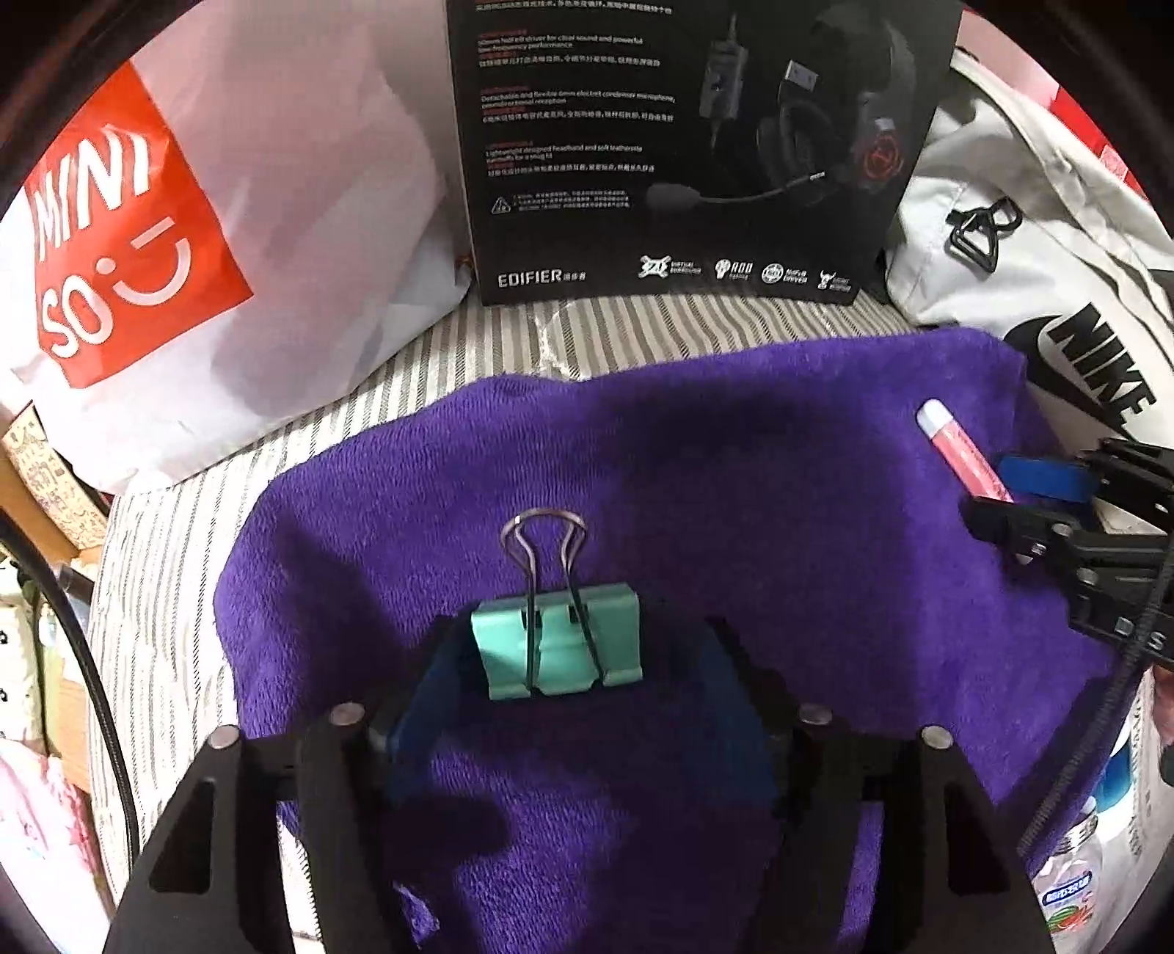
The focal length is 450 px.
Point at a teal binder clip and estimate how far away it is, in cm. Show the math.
Pixel: (572, 641)
Opposite edges: (476, 608), (635, 593)
Apparent span = sqrt((635 - 476)^2 + (608 - 593)^2) = 160 px
Actual span: about 3.9 cm
Depth = focal length * actual span / apparent span = 450 * 3.9 / 160 = 11.0 cm
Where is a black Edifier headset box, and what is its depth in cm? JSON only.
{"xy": [646, 147], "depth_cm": 13.0}
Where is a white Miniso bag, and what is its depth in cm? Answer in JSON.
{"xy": [275, 303], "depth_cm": 10.1}
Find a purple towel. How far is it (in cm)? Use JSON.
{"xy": [772, 492], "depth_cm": 14.5}
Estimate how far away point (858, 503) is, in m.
0.144
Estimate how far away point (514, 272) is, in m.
0.179
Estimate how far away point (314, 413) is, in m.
0.167
